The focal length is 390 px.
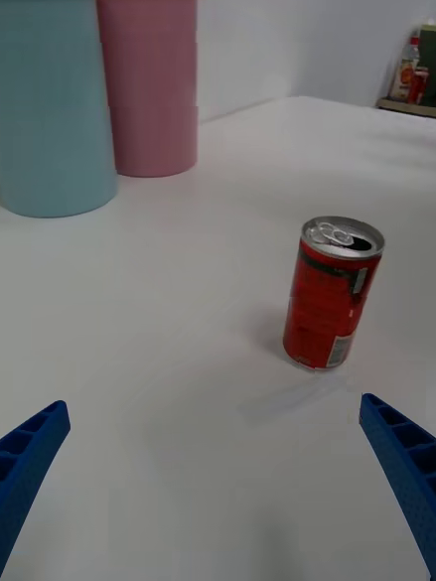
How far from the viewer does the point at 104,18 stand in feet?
1.523

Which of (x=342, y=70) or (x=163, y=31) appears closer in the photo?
(x=163, y=31)

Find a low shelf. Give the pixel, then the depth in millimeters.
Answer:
[418,106], 1508 millimeters

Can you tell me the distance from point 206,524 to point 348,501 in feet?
0.263

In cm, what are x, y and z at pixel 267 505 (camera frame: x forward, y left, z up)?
(21.2, -2.7, -11.9)

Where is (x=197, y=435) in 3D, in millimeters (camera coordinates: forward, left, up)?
(246, 13, -92)

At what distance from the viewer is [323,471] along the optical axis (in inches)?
8.96

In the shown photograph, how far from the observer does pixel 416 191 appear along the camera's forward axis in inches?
21.96

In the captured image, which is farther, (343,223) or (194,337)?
(194,337)

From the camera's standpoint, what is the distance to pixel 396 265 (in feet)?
1.326

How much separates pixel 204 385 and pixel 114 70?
430mm

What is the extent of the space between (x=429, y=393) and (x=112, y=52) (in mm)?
509

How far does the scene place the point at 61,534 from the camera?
19.9 cm

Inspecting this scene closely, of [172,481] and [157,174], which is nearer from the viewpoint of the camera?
[172,481]

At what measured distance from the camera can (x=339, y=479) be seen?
22.4 cm

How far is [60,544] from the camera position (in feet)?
0.639

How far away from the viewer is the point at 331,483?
0.729ft

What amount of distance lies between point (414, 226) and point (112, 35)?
0.432 metres
